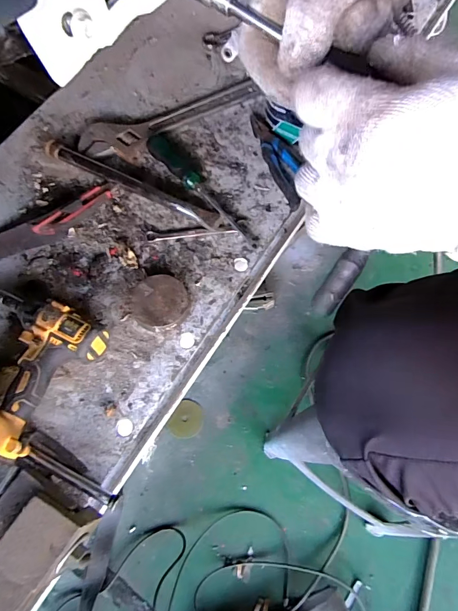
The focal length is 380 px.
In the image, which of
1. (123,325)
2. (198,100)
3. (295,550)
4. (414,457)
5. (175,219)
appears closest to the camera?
(414,457)

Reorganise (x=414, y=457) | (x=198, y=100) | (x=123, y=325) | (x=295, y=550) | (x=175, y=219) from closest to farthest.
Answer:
(x=414, y=457), (x=123, y=325), (x=175, y=219), (x=198, y=100), (x=295, y=550)

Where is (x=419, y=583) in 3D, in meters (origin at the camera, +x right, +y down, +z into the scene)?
(0.472, 0.689, 0.891)

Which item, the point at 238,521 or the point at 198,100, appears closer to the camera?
the point at 198,100

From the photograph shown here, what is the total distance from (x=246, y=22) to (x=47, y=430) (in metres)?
0.508

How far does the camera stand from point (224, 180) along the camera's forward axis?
662 millimetres

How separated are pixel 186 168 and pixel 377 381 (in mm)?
544

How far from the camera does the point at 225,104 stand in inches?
27.87

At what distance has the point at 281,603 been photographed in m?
0.840

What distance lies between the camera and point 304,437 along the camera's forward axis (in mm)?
664

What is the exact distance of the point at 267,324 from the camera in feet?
3.677

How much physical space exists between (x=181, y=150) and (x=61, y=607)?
1.026 m

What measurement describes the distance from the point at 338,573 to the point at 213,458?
1.324 ft

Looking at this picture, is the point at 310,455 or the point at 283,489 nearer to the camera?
the point at 310,455

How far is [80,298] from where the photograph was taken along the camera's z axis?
0.595m

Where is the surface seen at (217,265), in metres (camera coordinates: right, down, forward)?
(-0.017, -0.061, 0.605)

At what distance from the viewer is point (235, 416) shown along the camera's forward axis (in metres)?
1.018

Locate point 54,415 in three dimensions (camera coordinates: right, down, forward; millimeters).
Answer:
(-238, 152, 529)

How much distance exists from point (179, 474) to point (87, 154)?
755mm

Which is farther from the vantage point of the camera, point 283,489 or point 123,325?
point 283,489

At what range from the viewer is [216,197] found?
2.134 ft

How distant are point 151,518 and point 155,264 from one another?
0.680 meters

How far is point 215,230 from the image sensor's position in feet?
2.047
